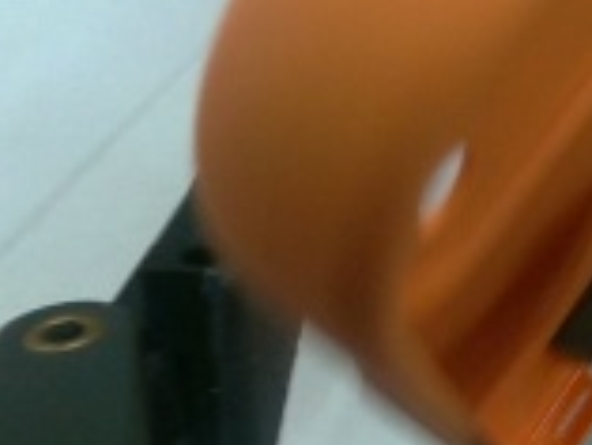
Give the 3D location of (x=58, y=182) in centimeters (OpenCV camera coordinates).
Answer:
(-6.8, -1.1, 25.6)

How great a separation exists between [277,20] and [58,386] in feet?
0.122

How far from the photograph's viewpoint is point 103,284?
0.241m

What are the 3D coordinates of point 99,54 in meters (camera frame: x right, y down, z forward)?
(-0.063, -0.055, 0.288)

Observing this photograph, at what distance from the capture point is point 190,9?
1.021 ft

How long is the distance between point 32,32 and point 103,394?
0.235 m

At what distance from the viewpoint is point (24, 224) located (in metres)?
0.245

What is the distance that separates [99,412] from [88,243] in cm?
18.2

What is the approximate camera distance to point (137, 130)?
0.275 metres

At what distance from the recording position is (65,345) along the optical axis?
8.1 cm

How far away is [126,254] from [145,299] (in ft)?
0.538

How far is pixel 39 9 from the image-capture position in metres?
0.291

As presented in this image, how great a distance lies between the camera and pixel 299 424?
0.762 feet

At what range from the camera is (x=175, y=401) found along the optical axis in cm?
8.8
